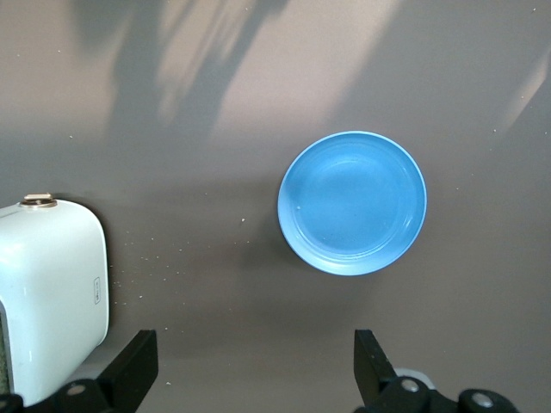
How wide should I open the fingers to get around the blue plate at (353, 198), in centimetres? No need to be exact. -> 20 cm
